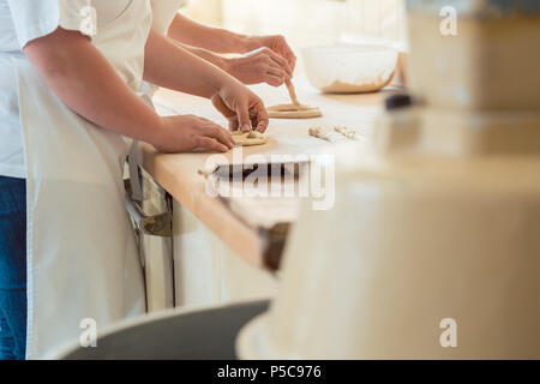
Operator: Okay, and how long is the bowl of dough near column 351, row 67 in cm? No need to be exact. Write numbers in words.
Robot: twenty-nine centimetres
